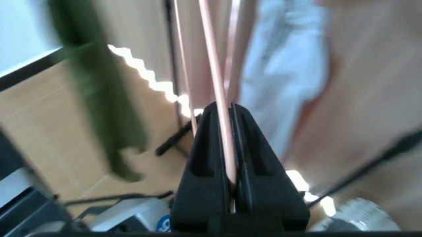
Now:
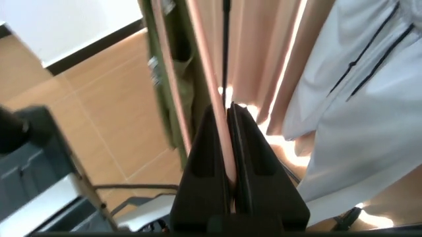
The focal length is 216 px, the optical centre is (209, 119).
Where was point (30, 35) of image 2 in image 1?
out of view
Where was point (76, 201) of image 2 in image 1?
[26, 194]
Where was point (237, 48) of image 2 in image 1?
[186, 56]
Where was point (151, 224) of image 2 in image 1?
[112, 231]
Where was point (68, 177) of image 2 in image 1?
[17, 172]
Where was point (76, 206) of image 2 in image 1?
[26, 198]
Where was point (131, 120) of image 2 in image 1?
[87, 134]
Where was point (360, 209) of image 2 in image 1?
[305, 191]
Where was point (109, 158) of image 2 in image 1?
[64, 175]
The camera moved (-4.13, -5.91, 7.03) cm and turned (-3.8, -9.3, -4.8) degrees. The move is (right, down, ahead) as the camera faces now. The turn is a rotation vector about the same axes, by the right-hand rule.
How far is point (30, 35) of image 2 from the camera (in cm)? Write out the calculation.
In image 1: out of view, so can't triangulate
Depth ≈ 139.5 cm
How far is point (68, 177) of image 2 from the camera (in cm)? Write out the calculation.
In image 1: (17, 172)
Lens distortion: small
Without the rotation = (17, 172) rotated by (3.8, 9.3, 4.8) degrees = (71, 139)
Parallax in y = 139 - 177 = -38 px
Pixels from centre = 139 - 119 = 20 px
Depth = (focal length × move down - pixels from centre × move ahead) / parallax = (216 × (-5.91) - 20 × 7.03) / (-38) = (-1276.56 - 140.6) / (-38) = -1417.16 / (-38) = 37.3 cm
